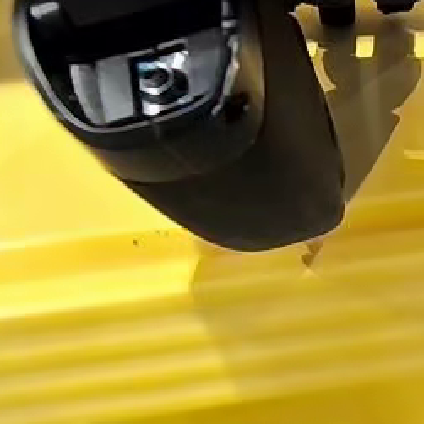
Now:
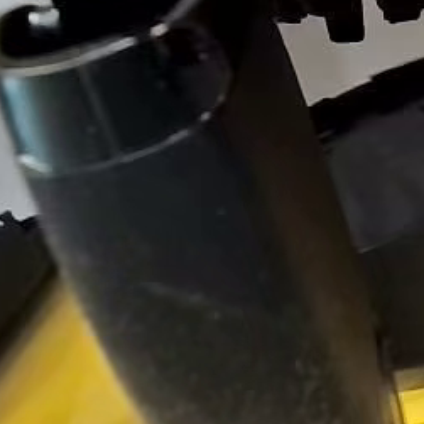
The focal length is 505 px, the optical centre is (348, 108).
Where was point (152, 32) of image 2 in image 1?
on the gripper
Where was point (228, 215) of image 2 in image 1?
on the gripper
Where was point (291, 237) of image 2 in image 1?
on the gripper
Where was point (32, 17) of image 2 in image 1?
on the gripper
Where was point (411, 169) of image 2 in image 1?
out of view
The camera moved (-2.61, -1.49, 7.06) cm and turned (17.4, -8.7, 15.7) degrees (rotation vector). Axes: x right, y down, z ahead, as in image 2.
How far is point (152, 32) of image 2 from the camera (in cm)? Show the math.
Match in image 1: it moves with the camera, so can't triangulate
Depth ≈ 4.7 cm
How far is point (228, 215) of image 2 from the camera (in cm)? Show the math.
Match in image 1: it moves with the camera, so can't triangulate
Depth ≈ 5.1 cm
